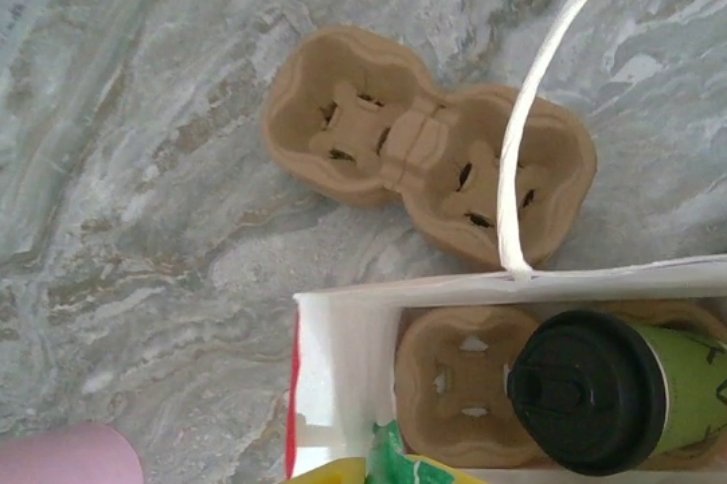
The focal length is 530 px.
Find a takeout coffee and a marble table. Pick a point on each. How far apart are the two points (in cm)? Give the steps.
Takeout coffee: at (622, 393), depth: about 25.4 cm
Marble table: at (98, 207), depth: about 46.7 cm
Offset in the image plane: about 38.6 cm
Depth offset = 46.7 - 25.4 = 21.3 cm
Distance = sqrt(offset in the image plane^2 + depth offset^2) = sqrt(38.6^2 + 21.3^2) = 44.1 cm
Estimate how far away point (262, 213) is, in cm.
43.8
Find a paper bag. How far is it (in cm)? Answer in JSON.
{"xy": [337, 355], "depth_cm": 16.2}
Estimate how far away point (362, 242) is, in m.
0.421
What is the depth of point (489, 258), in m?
0.320
